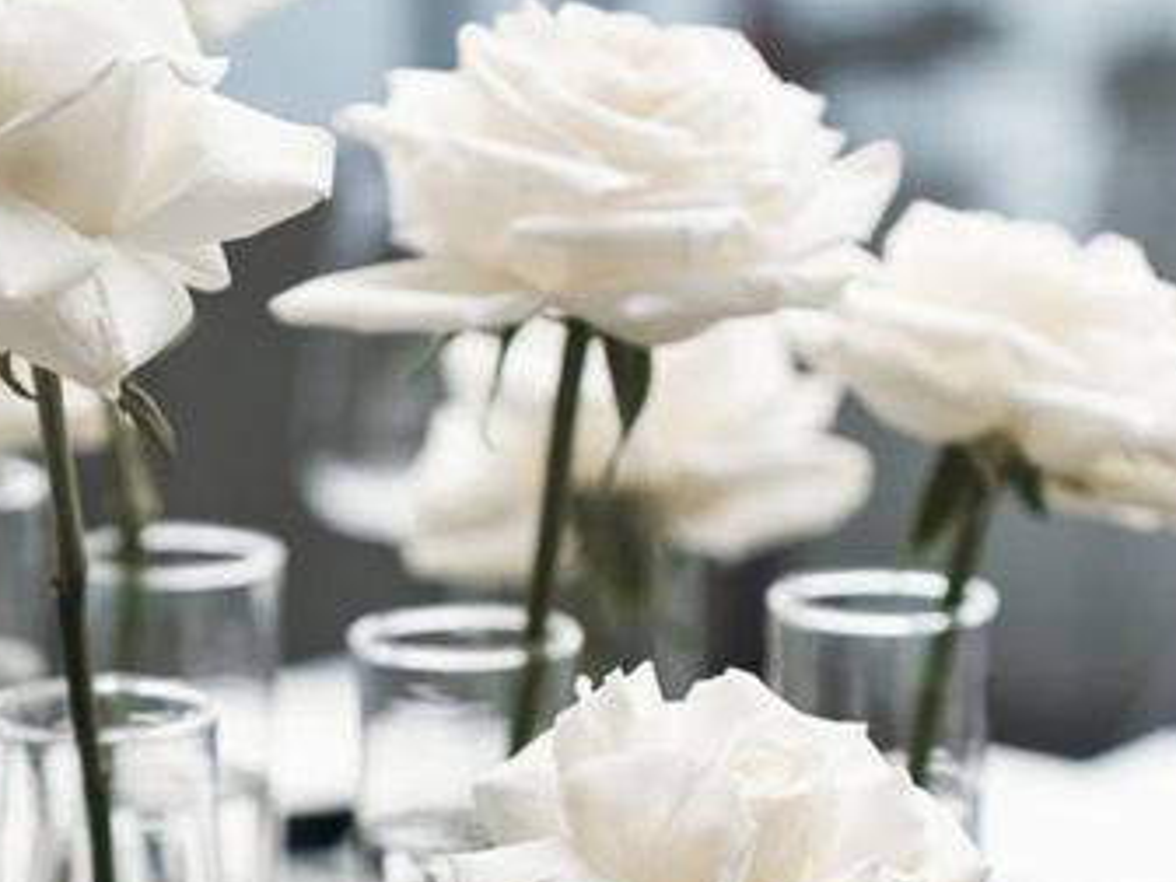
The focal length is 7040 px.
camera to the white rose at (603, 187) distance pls About 131 cm
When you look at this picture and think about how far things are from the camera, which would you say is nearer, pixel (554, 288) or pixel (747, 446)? Pixel (554, 288)
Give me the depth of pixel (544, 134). About 133 cm
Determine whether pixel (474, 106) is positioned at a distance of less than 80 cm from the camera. No
